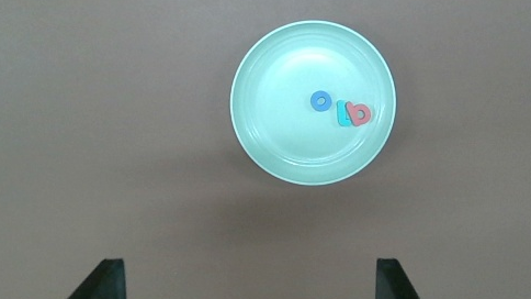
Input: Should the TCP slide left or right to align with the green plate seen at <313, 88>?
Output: Right.
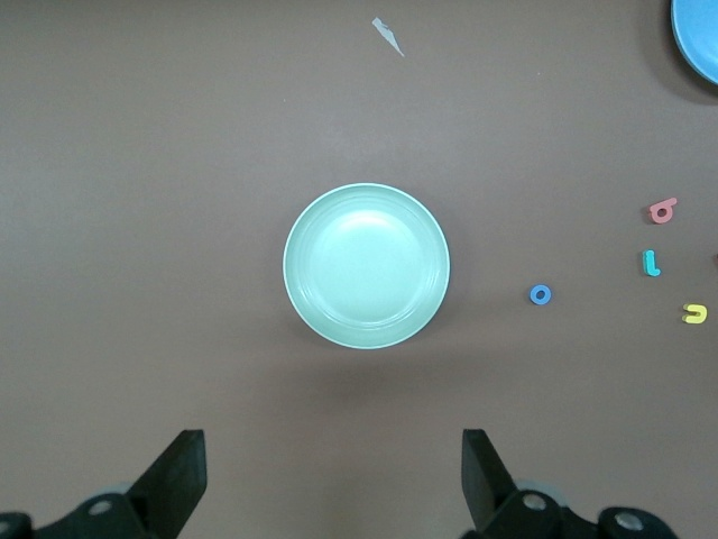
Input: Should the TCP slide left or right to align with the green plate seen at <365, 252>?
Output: Right.
